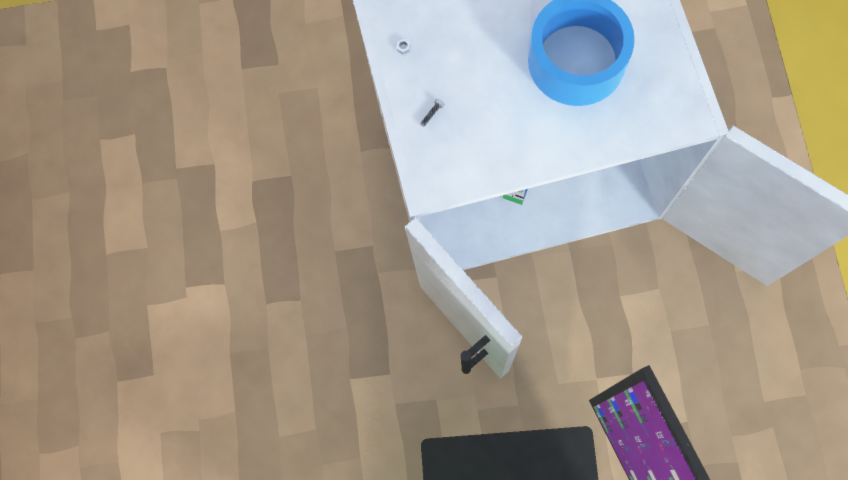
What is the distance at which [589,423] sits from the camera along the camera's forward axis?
3.548ft

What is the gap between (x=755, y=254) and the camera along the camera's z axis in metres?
1.050

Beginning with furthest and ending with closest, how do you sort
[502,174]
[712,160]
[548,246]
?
[548,246], [712,160], [502,174]

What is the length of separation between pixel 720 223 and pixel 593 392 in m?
0.253

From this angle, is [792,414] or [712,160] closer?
[712,160]

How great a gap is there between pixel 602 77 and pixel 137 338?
67.2 cm

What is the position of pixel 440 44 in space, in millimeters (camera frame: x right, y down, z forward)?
(17, -196, 895)

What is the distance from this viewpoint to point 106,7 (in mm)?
1257

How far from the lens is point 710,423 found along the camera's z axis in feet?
3.526

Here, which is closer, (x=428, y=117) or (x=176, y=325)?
(x=428, y=117)

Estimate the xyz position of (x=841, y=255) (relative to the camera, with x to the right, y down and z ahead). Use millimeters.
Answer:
(844, 31, 1805)

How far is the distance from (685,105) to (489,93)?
19.0cm

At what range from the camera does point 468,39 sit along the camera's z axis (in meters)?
0.895

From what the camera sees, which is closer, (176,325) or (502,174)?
(502,174)

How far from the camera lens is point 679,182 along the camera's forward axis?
1014 mm

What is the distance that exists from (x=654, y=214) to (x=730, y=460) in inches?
12.27

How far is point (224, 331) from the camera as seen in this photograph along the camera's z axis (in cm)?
113.2

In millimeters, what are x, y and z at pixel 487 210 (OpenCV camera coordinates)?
(81, -38, 1146)

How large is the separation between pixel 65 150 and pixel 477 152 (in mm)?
636

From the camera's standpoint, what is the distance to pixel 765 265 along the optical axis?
3.474 feet

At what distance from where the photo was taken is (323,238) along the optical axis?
1157mm

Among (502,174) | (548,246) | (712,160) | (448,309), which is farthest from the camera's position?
(548,246)

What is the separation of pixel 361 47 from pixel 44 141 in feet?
1.471
